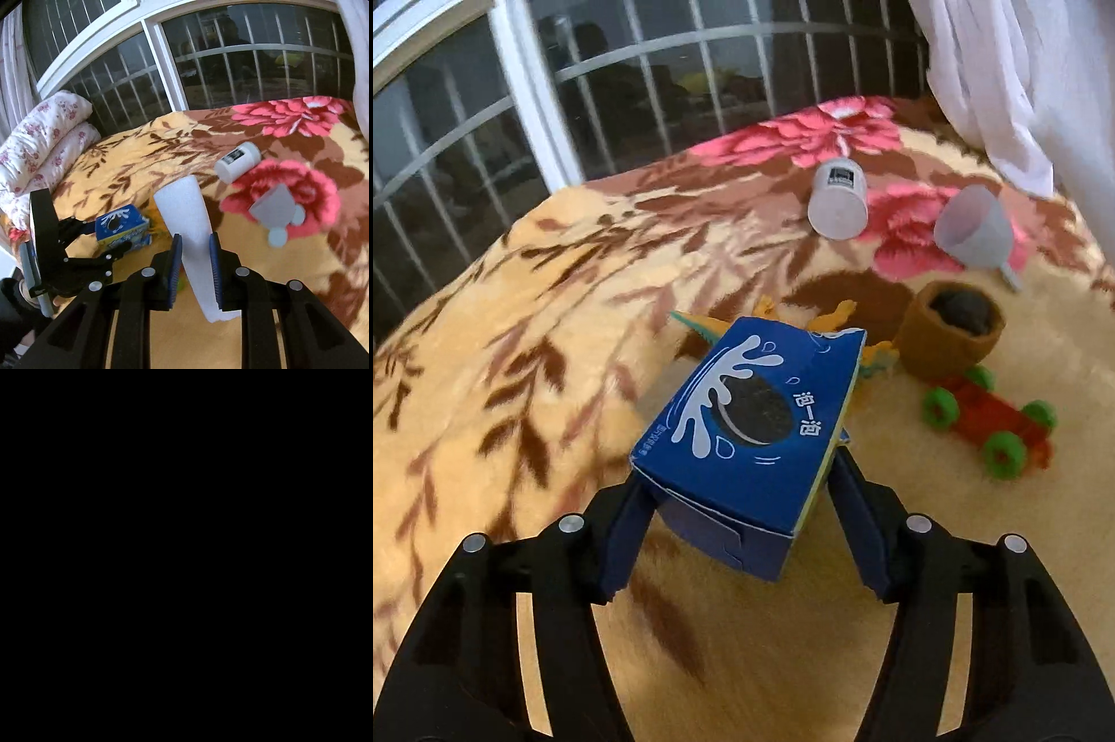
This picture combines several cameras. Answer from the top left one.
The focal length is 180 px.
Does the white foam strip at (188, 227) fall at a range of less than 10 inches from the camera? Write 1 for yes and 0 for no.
1
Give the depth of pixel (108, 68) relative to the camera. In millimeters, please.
648 millimeters.
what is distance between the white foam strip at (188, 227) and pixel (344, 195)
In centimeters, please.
27.5 centimeters.
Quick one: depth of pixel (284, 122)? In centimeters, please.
38.3 centimeters.
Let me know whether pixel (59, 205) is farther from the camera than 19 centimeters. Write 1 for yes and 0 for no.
1
